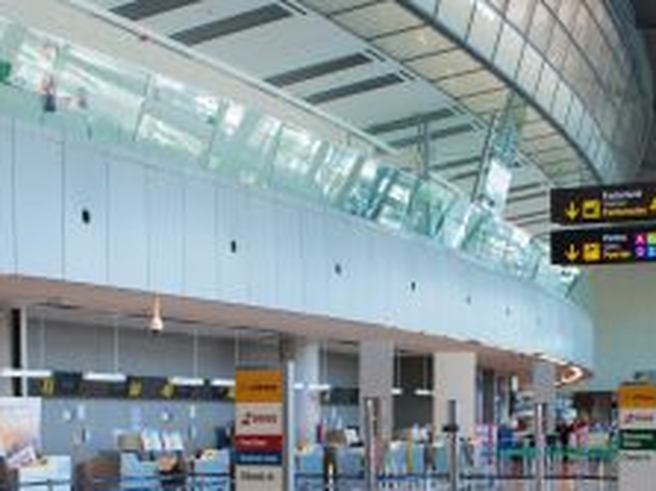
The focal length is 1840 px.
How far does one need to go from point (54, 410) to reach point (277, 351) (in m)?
8.74

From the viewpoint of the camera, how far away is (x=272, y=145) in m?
28.6

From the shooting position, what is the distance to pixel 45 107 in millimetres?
22622

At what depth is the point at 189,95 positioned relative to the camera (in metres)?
25.7

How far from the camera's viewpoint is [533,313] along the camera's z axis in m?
48.4

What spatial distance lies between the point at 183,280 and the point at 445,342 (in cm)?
1606

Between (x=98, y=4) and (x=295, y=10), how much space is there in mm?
2707

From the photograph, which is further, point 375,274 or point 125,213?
point 375,274

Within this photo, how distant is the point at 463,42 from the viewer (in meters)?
26.6

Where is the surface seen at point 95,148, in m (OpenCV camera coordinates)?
(-2.97, -1.25, 23.74)

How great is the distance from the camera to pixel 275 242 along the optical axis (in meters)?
28.9

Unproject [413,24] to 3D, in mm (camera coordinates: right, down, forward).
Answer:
(1173, -3038, 25170)

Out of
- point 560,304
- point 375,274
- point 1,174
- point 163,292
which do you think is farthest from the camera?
point 560,304

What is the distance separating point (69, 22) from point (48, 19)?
38cm

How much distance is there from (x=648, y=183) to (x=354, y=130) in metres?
11.4

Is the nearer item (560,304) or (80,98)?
(80,98)

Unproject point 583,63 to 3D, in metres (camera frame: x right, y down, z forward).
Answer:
(4.77, -3.40, 33.96)

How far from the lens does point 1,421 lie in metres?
27.7

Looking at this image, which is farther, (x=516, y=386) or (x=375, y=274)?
(x=516, y=386)

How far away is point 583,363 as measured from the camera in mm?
64393

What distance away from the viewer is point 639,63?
39.2m

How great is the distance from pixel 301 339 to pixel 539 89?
10.3 m

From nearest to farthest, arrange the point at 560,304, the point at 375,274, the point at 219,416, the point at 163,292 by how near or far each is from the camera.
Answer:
the point at 163,292 → the point at 375,274 → the point at 219,416 → the point at 560,304
